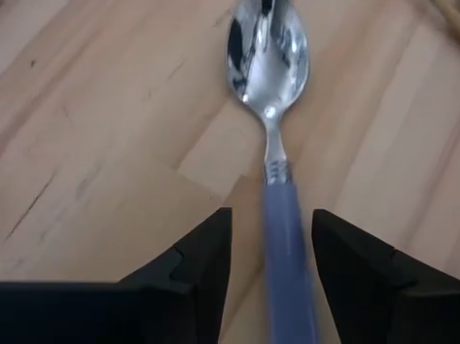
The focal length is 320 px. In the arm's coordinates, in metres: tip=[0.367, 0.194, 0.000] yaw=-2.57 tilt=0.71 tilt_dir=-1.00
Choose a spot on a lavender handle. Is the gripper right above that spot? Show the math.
Lavender handle: at (287, 252)
Going straight down, the gripper lands at: (278, 227)
Error right in the image ≈ 0.003 m
Error up in the image ≈ -0.008 m
Image right, in the arm's axes = (cos(yaw), sin(yaw)) = (cos(-2.57), sin(-2.57)) = (-0.841, -0.541)
Image up, in the arm's axes = (-sin(yaw), cos(yaw)) = (0.541, -0.841)
Move = error right × image right + error up × image up = 0.003 × (-0.841, -0.541) + (-0.008) × (0.541, -0.841) = (-0.007, 0.005) m
Goal = tip + move = (0.367, 0.194) + (-0.007, 0.005) = (0.360, 0.199) m
Length of the move = √((-0.007)² + 0.005²) = 0.009 m
Lined up (within 0.02 m)? 0.009 < 0.02, so yes
